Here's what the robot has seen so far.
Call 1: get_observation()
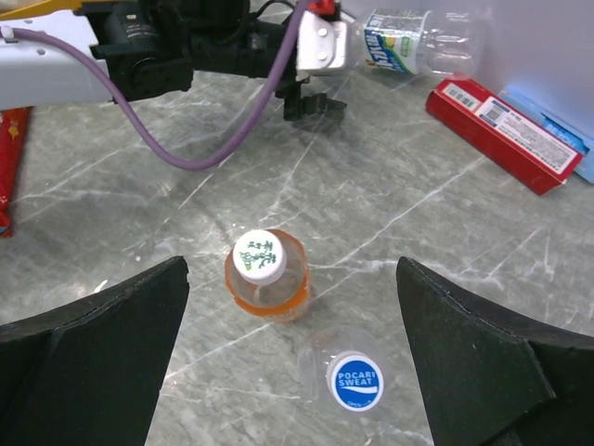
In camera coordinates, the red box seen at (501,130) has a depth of 43.8 centimeters.
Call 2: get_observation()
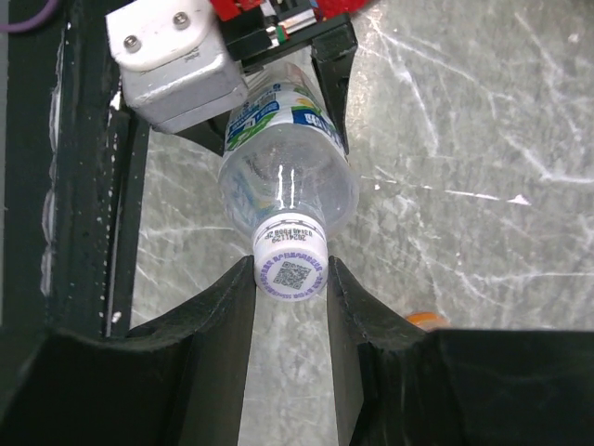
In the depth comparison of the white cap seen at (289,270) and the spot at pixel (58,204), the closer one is the white cap seen at (289,270).
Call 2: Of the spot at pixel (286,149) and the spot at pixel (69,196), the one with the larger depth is the spot at pixel (69,196).
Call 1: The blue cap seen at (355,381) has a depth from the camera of 20.0 centimeters.
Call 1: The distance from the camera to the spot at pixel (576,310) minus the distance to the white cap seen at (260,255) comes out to 20.5 centimeters.
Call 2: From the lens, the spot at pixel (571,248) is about 41.5 centimeters away.
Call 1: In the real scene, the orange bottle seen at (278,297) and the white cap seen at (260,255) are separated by 4.2 centimeters, point to point.
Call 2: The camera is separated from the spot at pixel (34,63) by 38.0 centimeters.
